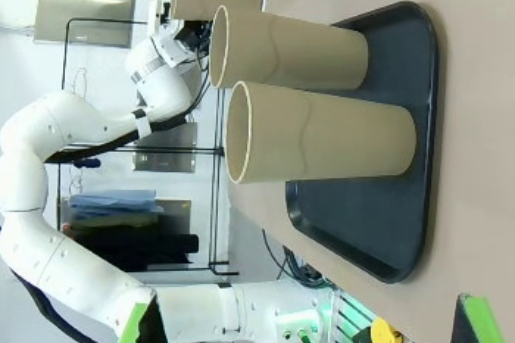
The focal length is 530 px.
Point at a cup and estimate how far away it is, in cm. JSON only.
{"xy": [287, 134], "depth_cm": 42.0}
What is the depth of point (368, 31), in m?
0.56
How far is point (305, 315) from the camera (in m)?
0.96
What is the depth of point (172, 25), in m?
1.02
